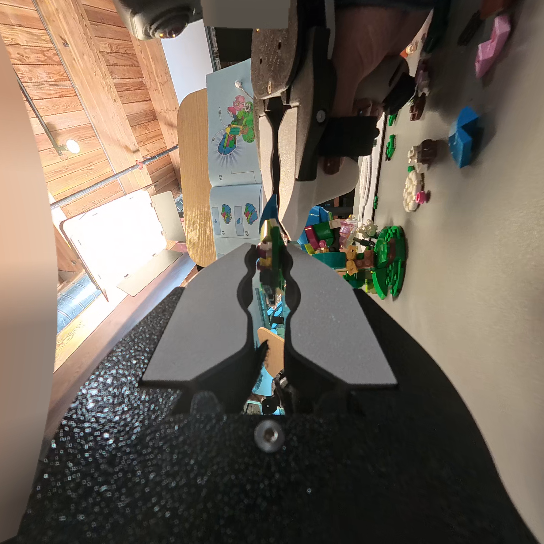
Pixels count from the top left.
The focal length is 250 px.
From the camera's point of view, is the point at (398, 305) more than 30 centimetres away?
no
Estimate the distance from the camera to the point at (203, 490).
around 4.4 centimetres
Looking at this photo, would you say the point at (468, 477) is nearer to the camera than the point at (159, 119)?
yes
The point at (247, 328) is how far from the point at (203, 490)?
around 4.0 centimetres
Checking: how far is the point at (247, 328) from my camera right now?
around 7.8 centimetres
